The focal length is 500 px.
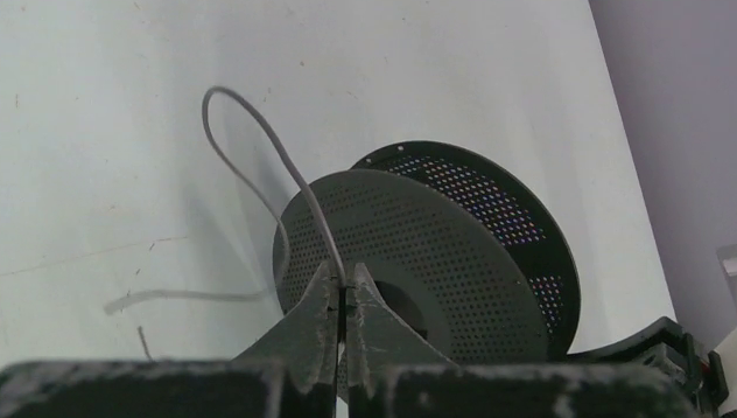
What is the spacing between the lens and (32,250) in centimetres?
30.4

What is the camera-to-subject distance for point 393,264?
0.290 m

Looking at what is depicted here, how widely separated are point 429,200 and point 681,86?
0.718 m

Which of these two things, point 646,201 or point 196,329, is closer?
point 196,329

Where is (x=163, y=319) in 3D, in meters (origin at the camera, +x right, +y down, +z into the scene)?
(-0.142, 0.076, 0.342)

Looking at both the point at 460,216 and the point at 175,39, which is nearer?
the point at 460,216

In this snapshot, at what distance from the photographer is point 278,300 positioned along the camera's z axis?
395 mm

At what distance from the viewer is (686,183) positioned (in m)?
0.801

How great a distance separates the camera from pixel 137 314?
332mm

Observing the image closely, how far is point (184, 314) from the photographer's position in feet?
1.152

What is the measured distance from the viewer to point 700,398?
0.224 m

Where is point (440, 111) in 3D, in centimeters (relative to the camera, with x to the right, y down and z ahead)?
(7.8, -10.8, 55.7)

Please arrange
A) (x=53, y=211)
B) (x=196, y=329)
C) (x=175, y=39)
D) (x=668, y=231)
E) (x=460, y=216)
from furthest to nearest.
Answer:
(x=668, y=231)
(x=175, y=39)
(x=196, y=329)
(x=53, y=211)
(x=460, y=216)

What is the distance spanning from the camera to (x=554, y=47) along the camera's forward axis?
73.3 centimetres

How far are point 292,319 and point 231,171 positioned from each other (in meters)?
0.317

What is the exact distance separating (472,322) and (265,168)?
0.221 meters

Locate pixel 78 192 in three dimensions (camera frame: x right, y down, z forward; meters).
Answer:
(-0.194, -0.011, 0.326)

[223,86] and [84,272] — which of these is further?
[223,86]

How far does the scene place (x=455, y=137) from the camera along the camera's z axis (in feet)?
1.846

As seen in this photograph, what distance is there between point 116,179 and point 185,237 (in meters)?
0.063

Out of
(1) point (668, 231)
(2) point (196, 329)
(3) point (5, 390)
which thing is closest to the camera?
(3) point (5, 390)

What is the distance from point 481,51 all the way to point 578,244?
0.279m
